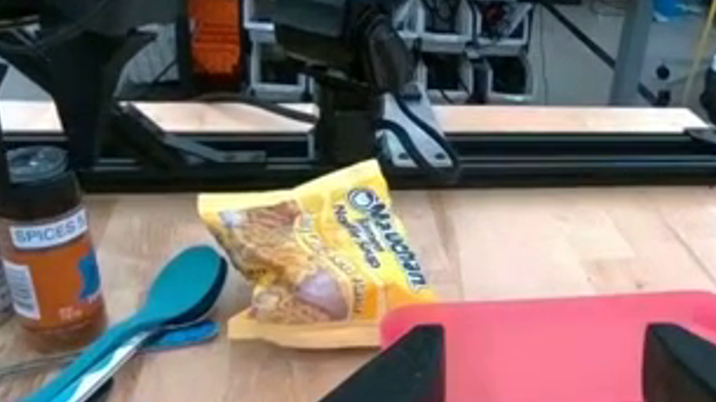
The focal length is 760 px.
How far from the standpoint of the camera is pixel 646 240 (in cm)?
55.4

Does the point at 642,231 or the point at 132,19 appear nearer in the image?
the point at 132,19

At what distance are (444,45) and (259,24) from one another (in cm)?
53.7

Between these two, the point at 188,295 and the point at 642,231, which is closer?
the point at 188,295

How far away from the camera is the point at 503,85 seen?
2.37m

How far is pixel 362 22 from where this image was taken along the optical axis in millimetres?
547

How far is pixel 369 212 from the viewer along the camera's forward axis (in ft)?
1.60

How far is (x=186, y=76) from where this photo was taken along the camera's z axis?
2689 mm

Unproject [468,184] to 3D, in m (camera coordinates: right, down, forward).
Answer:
(0.094, -0.013, 0.629)

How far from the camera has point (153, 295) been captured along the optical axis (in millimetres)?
476

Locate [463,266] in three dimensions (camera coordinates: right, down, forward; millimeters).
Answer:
(75, 46, 523)

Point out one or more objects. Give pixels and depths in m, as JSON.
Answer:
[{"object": "orange jar", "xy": [50, 269], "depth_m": 0.418}]

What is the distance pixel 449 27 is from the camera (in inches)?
89.62

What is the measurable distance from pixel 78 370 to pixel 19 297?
0.168 ft

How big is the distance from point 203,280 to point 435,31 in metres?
1.90

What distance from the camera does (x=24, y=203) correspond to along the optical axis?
402 millimetres

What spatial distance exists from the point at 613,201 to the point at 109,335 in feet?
1.30
